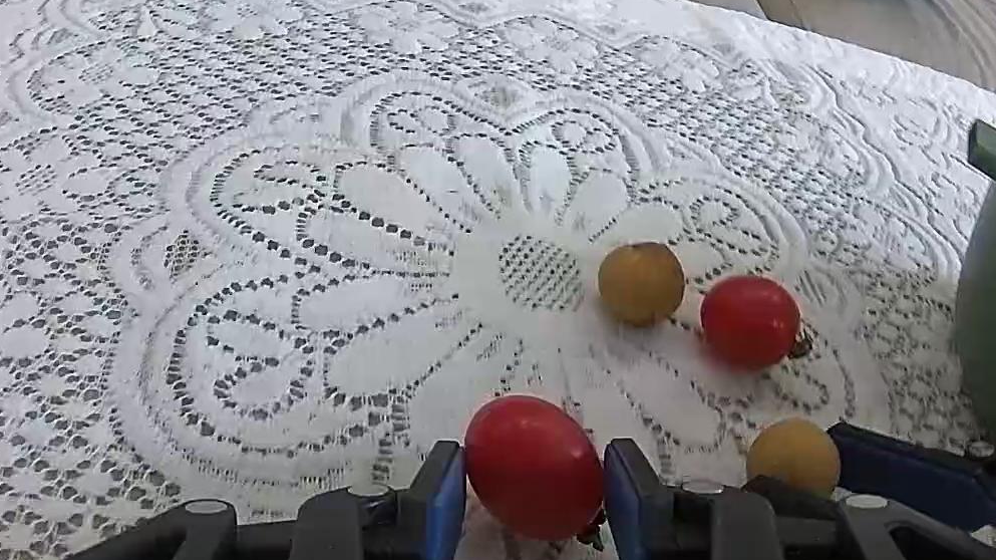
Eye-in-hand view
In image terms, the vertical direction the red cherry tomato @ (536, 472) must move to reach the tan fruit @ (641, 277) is up.
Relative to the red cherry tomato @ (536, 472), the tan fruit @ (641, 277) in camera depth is farther.
